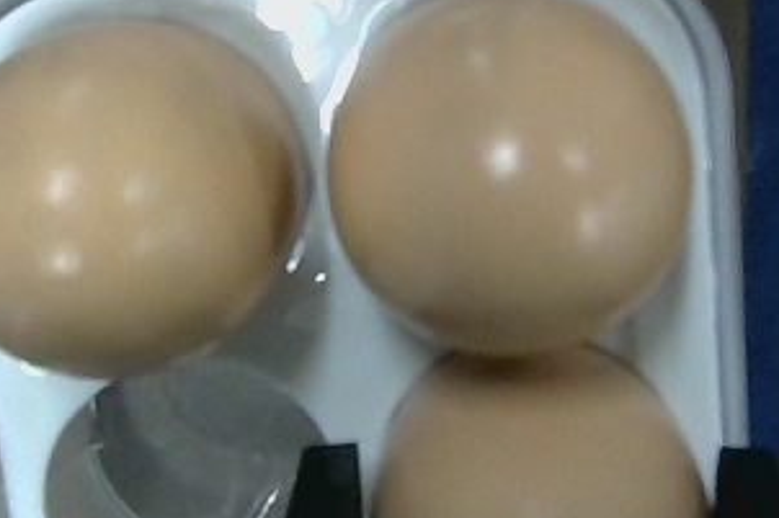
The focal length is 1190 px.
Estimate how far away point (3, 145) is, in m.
0.124
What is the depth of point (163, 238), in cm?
12.5
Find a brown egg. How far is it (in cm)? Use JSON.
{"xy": [112, 191], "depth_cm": 12.4}
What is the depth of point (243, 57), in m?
0.144
